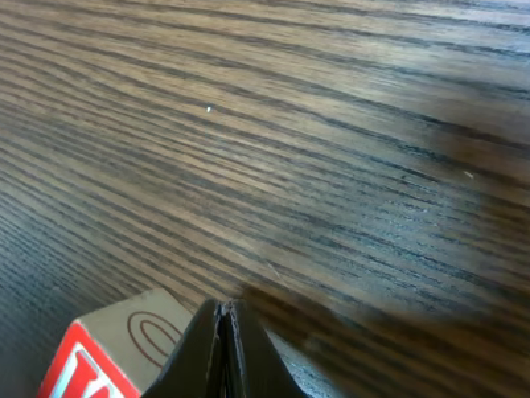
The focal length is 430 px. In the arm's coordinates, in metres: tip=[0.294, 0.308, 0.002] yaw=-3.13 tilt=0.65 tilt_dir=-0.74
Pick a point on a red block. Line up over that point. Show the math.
Red block: pixel (101, 366)
Going straight down, the gripper lands at: (246, 307)
Gap right in the picture ≈ -0.018 m
Gap up in the picture ≈ -0.007 m
Picture right, in the arm's axes = (cos(yaw), sin(yaw)) = (cos(-3.13), sin(-3.13)) = (-1.000, -0.012)
Picture up, in the arm's axes = (-sin(yaw), cos(yaw)) = (0.012, -1.000)
Move = gap right × picture right + gap up × picture up = -0.018 × (-1.000, -0.012) + (-0.007) × (0.012, -1.000) = (0.018, 0.007) m
New position = tip + move = (0.294, 0.308) + (0.018, 0.007) = (0.312, 0.315) m
Length of the move = √(0.018² + 0.007²) = 0.019 m
Lined up already (within 0.02 m)? 0.019 < 0.02, so yes
